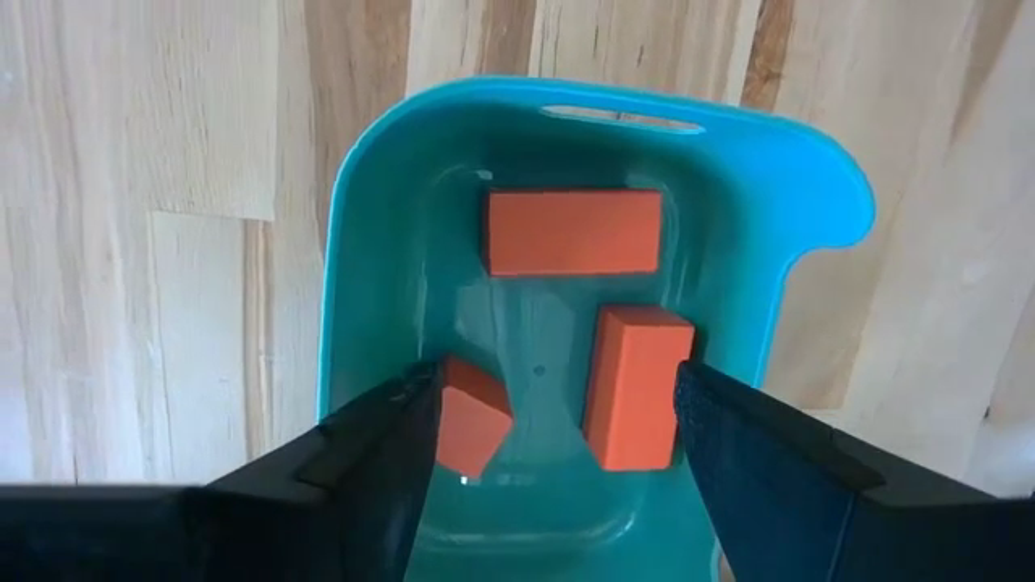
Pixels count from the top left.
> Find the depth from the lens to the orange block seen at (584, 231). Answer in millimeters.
The orange block seen at (584, 231) has a depth from the camera of 182 millimeters.
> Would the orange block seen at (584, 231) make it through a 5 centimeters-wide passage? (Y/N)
Y
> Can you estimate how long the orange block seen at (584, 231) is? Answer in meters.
The real-world length of the orange block seen at (584, 231) comes to approximately 0.060 meters.
